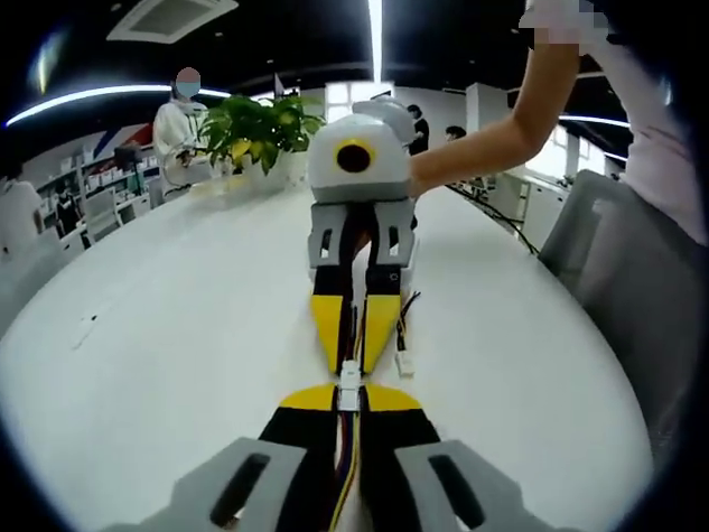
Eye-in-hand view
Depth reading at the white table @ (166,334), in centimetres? about 15.7 cm
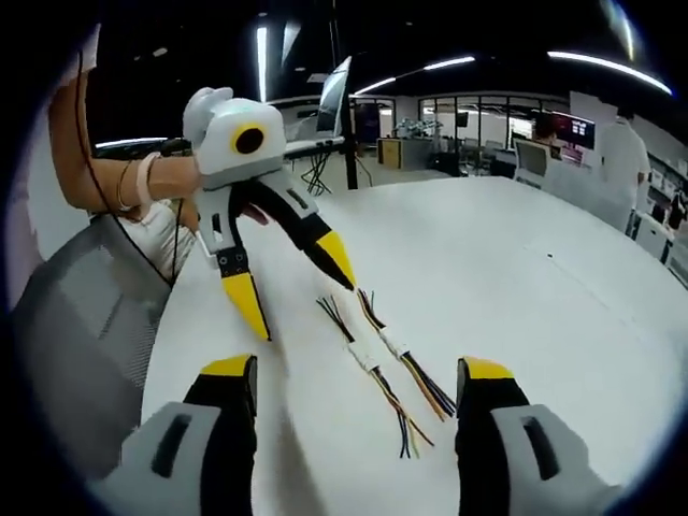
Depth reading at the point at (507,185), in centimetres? about 69.4 cm
